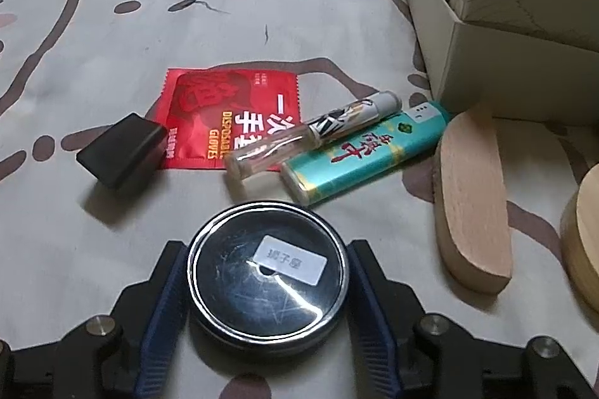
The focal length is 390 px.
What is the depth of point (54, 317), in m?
0.106
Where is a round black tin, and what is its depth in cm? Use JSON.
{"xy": [266, 282], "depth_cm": 10.3}
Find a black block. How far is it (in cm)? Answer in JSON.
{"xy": [122, 149], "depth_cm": 13.3}
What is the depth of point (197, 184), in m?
0.146
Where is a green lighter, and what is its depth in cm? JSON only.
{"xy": [363, 155], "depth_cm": 14.5}
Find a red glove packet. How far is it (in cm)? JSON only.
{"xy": [230, 117], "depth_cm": 16.7}
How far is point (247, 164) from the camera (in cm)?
14.2
